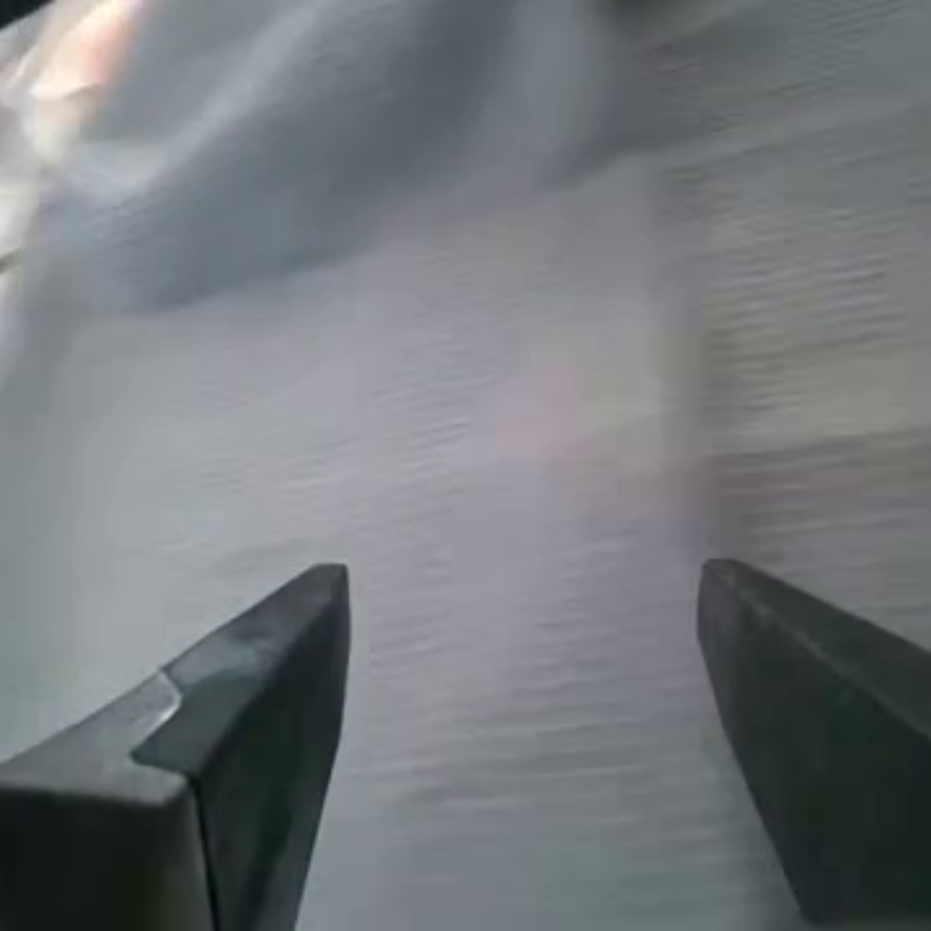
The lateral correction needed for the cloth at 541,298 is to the right.
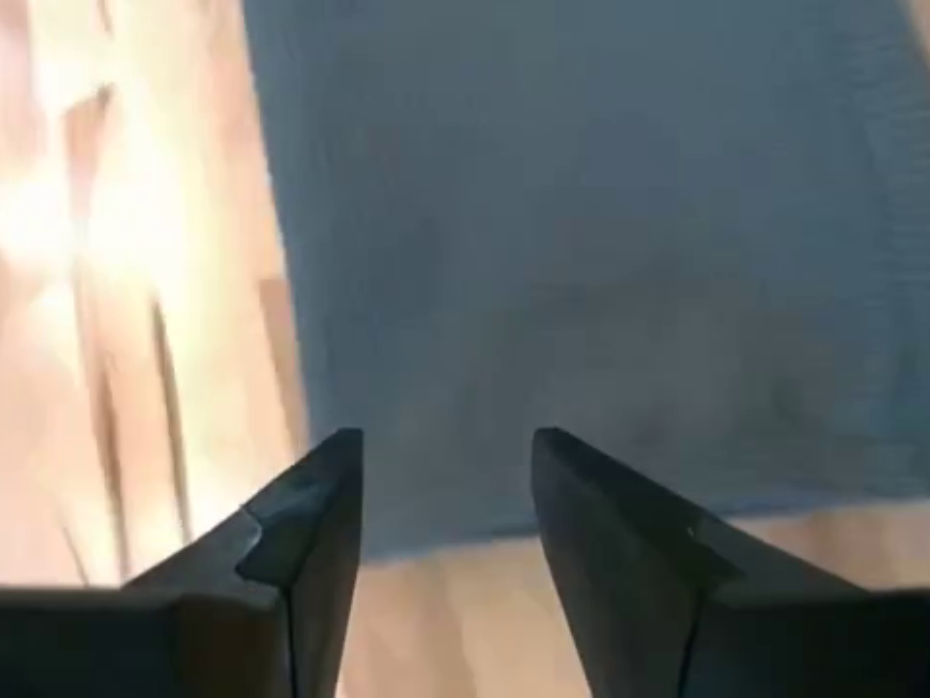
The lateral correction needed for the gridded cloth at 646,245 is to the right.
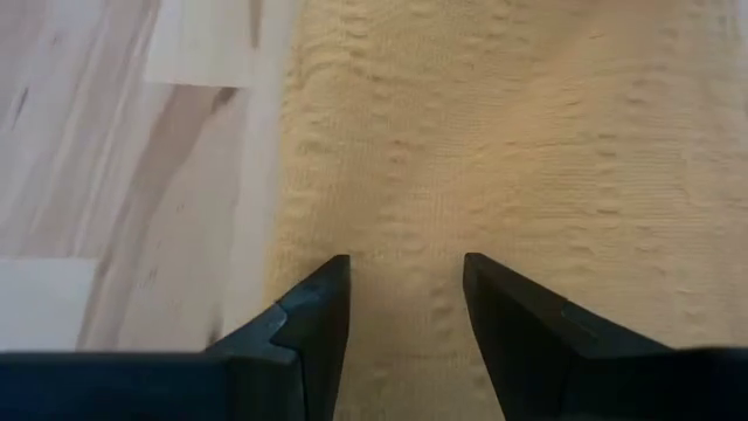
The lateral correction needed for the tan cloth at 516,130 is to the right.
